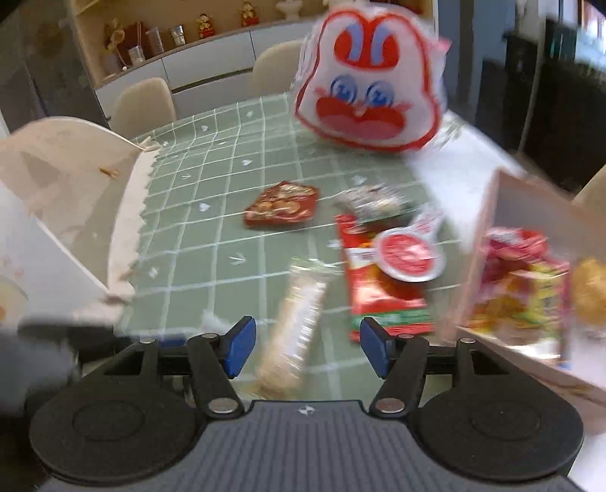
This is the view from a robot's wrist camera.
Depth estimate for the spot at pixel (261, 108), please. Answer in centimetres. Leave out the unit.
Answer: 51.2
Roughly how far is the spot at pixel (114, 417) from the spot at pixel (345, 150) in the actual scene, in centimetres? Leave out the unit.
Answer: 40.7
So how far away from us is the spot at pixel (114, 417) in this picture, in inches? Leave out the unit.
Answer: 1.6
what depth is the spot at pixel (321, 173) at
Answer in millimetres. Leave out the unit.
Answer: 358
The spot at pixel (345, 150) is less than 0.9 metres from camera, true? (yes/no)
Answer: Yes.
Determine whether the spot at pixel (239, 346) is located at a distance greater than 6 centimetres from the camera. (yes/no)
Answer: Yes.
